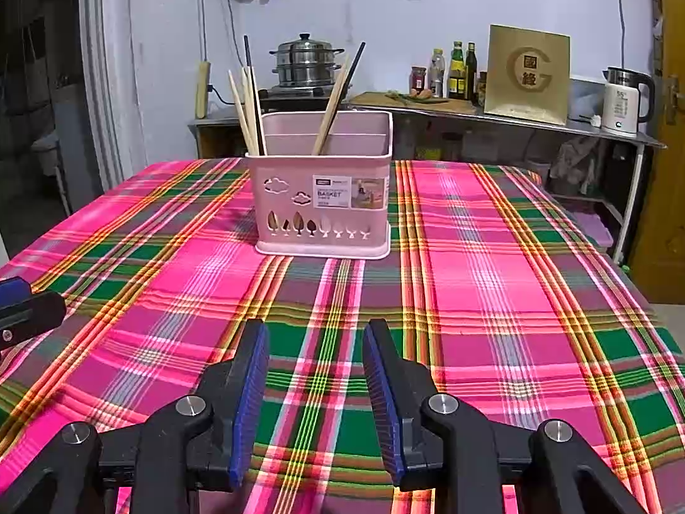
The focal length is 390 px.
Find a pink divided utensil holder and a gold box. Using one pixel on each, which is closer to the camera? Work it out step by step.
Pink divided utensil holder: pixel (317, 205), depth ≈ 38.8 cm
Gold box: pixel (527, 63), depth ≈ 102.4 cm
Depths: 38.8 < 102.4
Closer: pink divided utensil holder
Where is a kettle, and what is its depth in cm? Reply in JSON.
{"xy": [621, 106], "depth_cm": 94.5}
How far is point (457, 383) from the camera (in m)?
0.238
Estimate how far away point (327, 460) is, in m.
0.194
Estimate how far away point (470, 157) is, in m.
1.519
